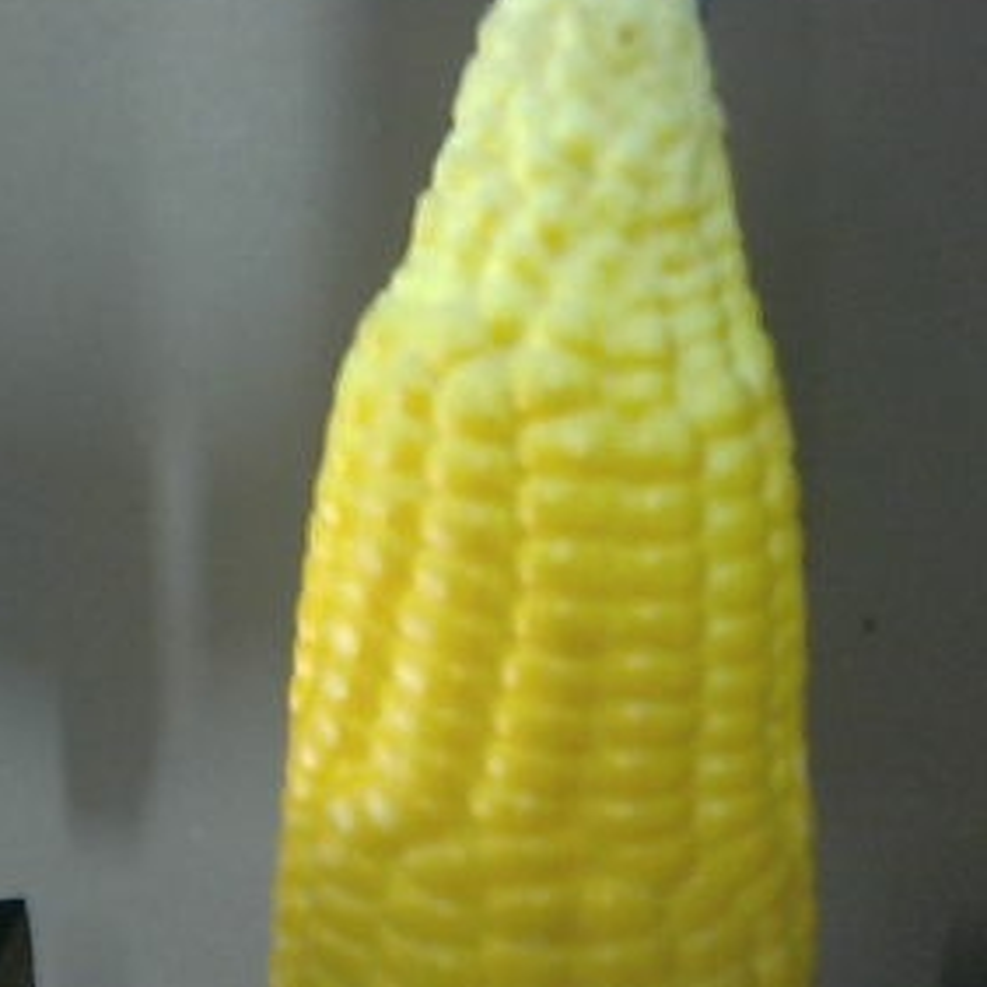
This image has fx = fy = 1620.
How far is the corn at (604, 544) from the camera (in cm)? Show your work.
Actual size ~ 3.8 cm
Edge pixels: (308, 531), (801, 553)
Size in the image = sqrt((801 - 308)**2 + (553 - 531)**2) = 493 px
Depth = focal length * actual size / size in the image = 1620 * 3.8 / 493 = 12.5 cm
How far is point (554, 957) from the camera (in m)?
0.119
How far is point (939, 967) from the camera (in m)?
0.173
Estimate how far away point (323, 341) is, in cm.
16.2
